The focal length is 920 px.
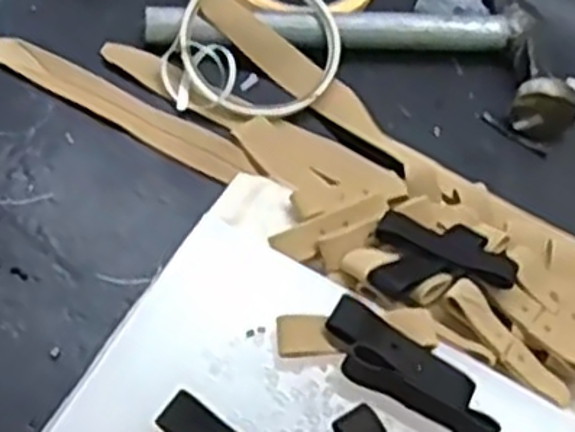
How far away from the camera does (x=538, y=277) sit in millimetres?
408

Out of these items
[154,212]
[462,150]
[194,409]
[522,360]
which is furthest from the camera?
[462,150]

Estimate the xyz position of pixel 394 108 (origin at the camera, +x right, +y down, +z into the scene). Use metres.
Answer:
(0.058, -0.059, 0.497)

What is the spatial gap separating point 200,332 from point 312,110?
16.7 cm

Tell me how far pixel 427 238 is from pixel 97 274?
0.489 feet

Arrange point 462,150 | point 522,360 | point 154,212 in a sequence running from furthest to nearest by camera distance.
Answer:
1. point 462,150
2. point 154,212
3. point 522,360

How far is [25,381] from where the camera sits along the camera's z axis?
1.273 feet

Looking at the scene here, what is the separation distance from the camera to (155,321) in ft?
1.178

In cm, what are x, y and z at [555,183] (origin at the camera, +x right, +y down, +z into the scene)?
(14.2, -1.8, 49.3)

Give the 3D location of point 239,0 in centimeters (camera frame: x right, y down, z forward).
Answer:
(-2.7, -12.0, 50.4)

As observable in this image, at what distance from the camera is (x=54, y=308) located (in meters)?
0.406

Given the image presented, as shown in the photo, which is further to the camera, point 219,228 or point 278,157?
point 278,157

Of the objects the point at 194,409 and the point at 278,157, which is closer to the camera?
the point at 194,409

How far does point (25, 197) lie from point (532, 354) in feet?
0.784

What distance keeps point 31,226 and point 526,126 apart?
268mm

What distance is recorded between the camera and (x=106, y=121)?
0.464 meters

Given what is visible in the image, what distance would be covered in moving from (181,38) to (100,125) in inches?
2.49

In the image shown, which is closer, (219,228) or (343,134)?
(219,228)

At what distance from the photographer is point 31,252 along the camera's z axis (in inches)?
16.52

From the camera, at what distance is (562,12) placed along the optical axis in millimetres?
558

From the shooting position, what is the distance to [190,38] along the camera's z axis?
0.479m

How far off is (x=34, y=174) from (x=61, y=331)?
0.085 metres

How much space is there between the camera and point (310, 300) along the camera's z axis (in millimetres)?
377
